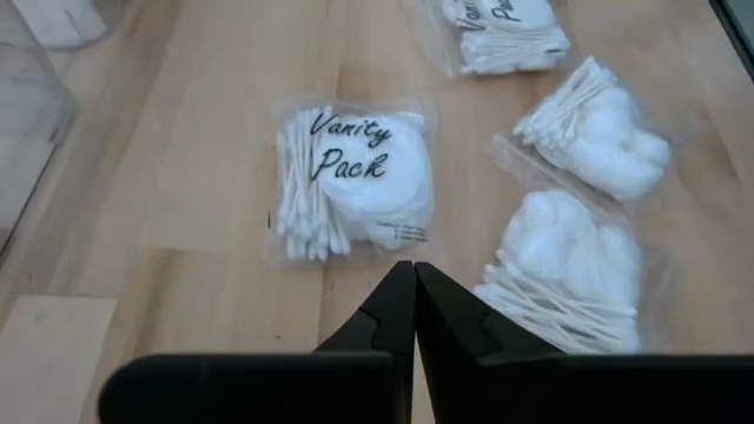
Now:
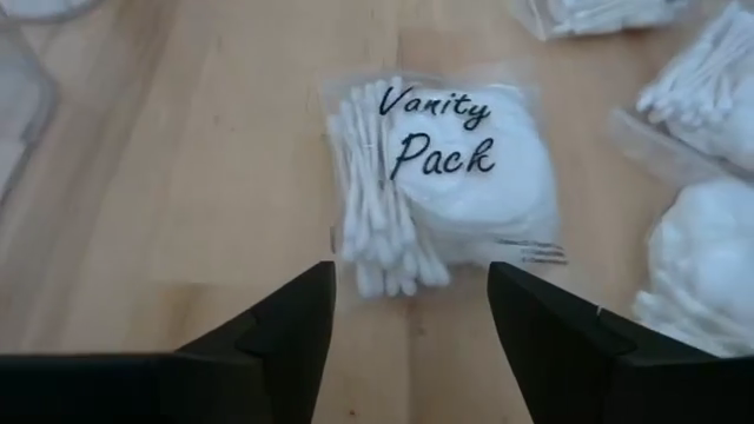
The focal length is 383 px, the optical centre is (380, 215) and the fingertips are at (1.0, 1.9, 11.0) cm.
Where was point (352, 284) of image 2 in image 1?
[283, 250]
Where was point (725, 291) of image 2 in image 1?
[537, 263]
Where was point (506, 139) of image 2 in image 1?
[397, 154]
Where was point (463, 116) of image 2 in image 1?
[370, 137]
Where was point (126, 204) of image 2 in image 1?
[127, 190]
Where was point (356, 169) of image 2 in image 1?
[293, 171]
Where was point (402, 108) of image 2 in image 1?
[326, 130]
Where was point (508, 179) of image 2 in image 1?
[393, 182]
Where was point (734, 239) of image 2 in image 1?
[553, 229]
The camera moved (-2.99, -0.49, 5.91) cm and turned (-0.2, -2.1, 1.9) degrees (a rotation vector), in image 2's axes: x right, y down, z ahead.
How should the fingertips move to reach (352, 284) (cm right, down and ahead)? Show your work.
Match in image 1: (283, 250)
Lens distortion: small
With the camera's turn undone = (283, 250) rotated by (0.2, 2.1, -1.9) degrees = (299, 251)
Disparity in x = 299 − 352 = -53 px
Pixels from centre = 299 − 380 = -81 px
Depth = (focal length × move right − pixels from centre × move ahead) / disparity = (383 × (-2.99) − (-81) × 5.91) / (-53) = (-1145.17 − (-478.71)) / (-53) = -666.46 / (-53) = 12.6 cm
Right of the camera = (x − centre x) × depth / focal length = (352 − 380) × 12.6 / 383 = -0.9 cm
Down from the camera = (y − centre y) × depth / focal length = (284 − 215) × 12.6 / 383 = 2.3 cm
From the fingertips = (right, down, depth) − fingertips = (-0.9, 2.3, 12.6) − (1.0, 1.9, 11.0) = (-1.9, 0.4, 1.6) cm
Is that point where the fingertips would close? no
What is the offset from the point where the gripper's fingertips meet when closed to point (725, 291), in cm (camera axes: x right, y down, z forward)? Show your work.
Match in image 1: (537, 263)
Lens distortion: small
With the camera's turn undone = (537, 263) rotated by (0.2, 2.1, -1.9) degrees = (555, 257)
Disparity in x = 555 − 725 = -170 px
Pixels from centre = 555 − 380 = 175 px
Depth = (focal length × move right − pixels from centre × move ahead) / disparity = (383 × (-2.99) − 175 × 5.91) / (-170) = (-1145.17 − 1034.25) / (-170) = -2179.42 / (-170) = 12.8 cm
Right of the camera ≈ 11.7 cm
Down from the camera ≈ 2.6 cm
From the fingertips = (right, down, depth) − fingertips = (11.7, 2.6, 12.8) − (1.0, 1.9, 11.0) = (10.7, 0.7, 1.8) cm
Is that point where the fingertips would close? no
